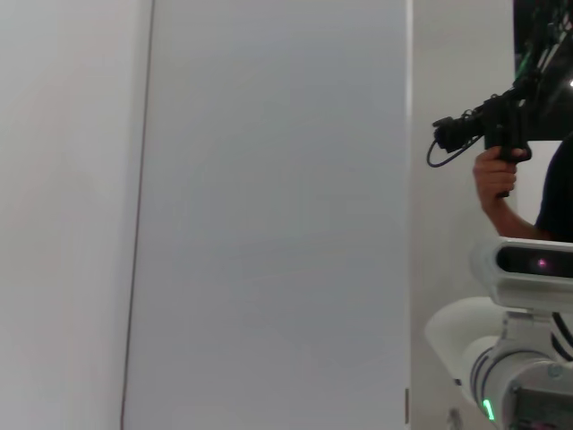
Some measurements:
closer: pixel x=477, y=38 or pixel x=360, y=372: Pixel x=360, y=372.
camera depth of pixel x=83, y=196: 0.688 m.
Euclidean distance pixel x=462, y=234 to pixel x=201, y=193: 0.935 m.
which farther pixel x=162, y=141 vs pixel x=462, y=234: Pixel x=462, y=234.
